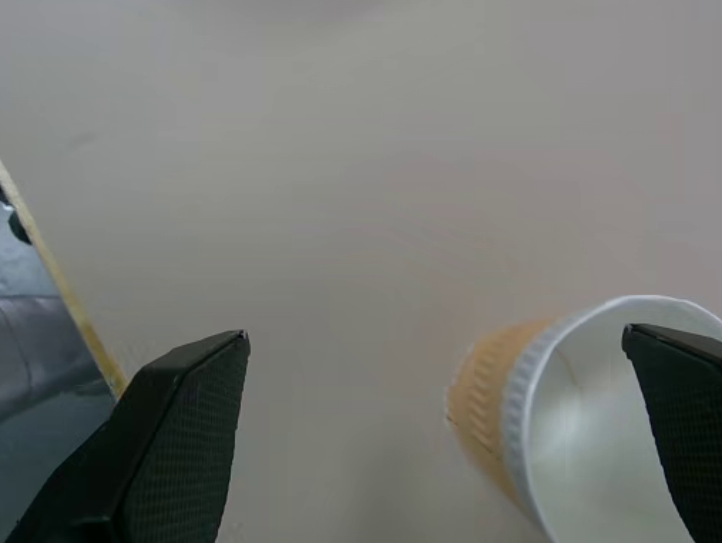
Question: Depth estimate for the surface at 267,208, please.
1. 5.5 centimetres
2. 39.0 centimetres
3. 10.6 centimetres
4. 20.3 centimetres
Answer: 4.

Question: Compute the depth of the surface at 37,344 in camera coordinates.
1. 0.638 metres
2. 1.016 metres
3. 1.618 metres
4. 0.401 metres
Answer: 4.

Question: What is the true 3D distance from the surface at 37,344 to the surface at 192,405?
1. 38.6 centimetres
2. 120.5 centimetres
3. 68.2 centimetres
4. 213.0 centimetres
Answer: 1.

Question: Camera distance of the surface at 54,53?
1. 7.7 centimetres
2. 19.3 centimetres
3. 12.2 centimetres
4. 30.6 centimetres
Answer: 2.

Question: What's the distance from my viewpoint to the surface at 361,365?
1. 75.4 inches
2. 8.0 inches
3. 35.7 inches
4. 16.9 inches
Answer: 2.

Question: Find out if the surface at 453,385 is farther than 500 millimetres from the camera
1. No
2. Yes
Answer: 1.

